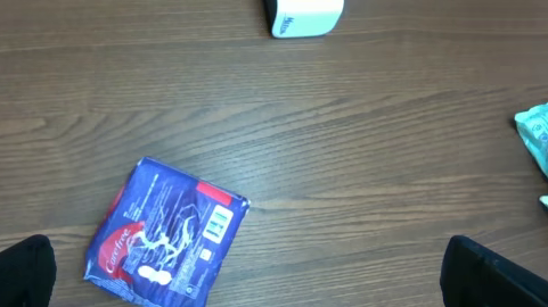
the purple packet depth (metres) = 0.343
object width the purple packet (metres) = 0.116
